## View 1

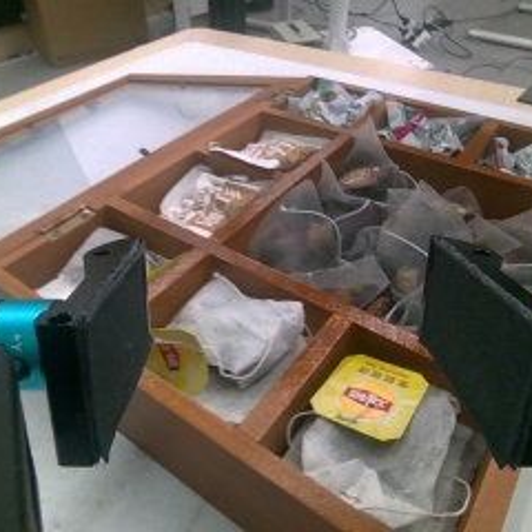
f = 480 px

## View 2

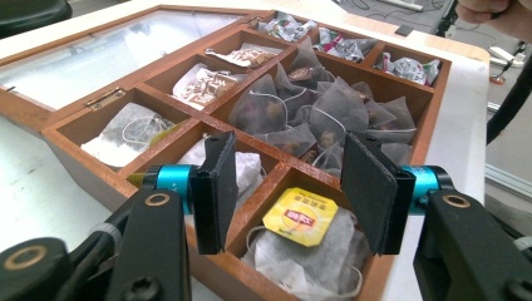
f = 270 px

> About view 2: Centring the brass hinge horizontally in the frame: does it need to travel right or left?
right
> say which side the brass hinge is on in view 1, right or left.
left
